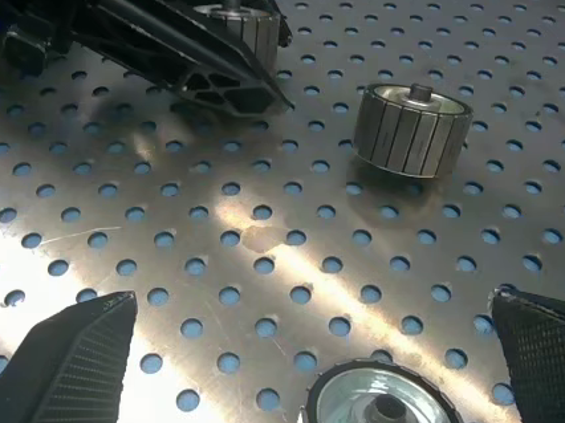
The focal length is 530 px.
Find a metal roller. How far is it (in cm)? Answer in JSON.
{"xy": [410, 129], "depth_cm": 17.3}
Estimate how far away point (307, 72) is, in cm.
23.7
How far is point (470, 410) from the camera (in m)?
0.146
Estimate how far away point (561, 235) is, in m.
0.189
